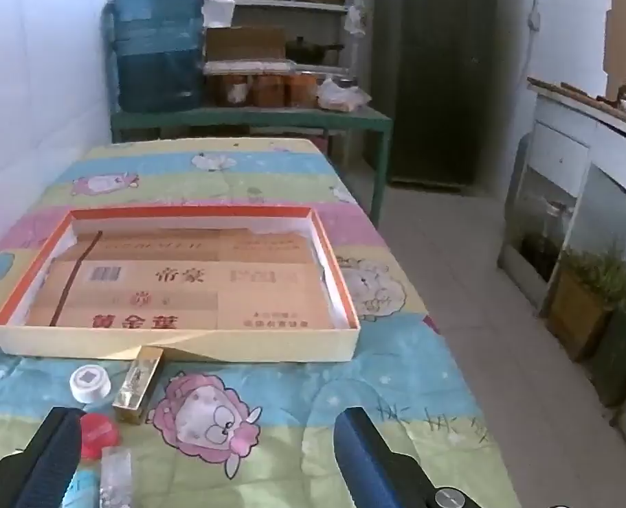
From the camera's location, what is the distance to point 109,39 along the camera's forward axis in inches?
39.18

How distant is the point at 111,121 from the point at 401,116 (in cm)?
150.1

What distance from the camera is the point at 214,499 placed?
0.698 feet

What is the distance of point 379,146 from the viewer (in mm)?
1252

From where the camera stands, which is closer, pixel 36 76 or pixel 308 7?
pixel 36 76

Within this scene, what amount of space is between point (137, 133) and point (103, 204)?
0.716 metres

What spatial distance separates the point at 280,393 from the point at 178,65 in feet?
3.520

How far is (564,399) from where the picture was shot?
1.026 m

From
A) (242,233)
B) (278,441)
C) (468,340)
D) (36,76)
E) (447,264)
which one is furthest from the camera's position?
(447,264)

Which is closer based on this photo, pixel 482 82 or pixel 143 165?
pixel 143 165

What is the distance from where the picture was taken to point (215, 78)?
3.747ft

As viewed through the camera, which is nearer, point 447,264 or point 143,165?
point 143,165

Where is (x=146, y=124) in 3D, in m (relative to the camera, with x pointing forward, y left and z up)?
(1.081, 0.444, 0.372)

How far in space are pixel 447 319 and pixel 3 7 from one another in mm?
1351

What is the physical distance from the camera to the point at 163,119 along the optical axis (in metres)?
1.085

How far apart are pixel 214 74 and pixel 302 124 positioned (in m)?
0.292

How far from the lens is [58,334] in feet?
0.902

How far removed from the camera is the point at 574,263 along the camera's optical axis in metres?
1.192

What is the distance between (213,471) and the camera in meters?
0.230

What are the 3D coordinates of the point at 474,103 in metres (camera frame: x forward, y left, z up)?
(2.147, -0.931, 0.836)

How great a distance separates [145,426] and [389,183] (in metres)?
2.179

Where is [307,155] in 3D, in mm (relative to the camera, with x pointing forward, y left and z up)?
(820, 6, 192)

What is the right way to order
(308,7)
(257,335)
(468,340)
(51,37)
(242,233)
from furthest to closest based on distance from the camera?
(308,7) → (468,340) → (51,37) → (242,233) → (257,335)
